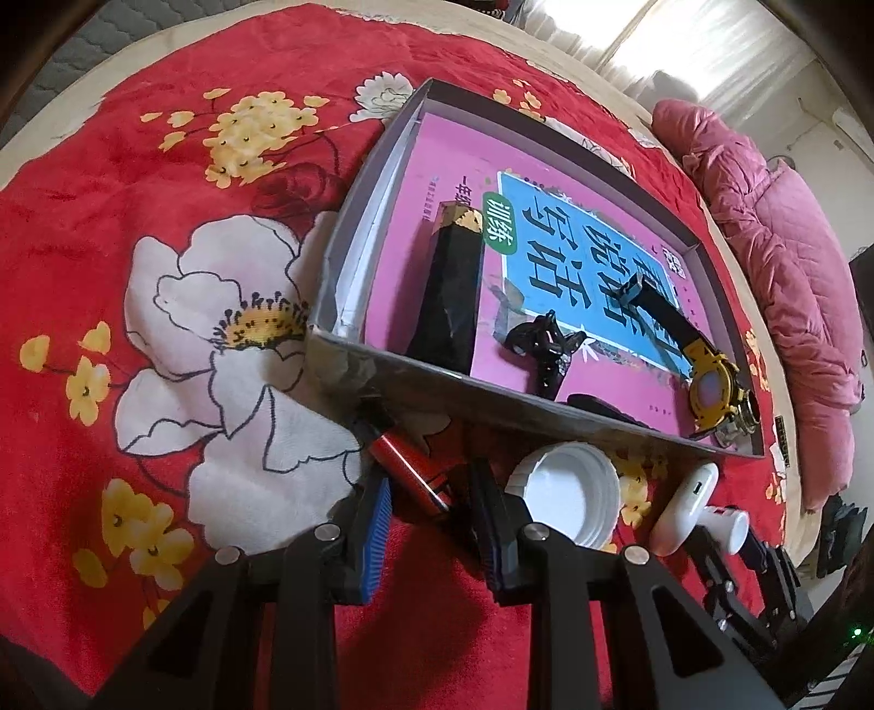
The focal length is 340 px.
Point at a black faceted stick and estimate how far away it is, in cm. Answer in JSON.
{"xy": [451, 295], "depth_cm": 10.5}
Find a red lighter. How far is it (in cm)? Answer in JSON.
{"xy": [407, 470], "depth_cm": 9.8}
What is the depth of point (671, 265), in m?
0.24
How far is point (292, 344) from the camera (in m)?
0.10
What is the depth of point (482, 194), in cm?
16.6
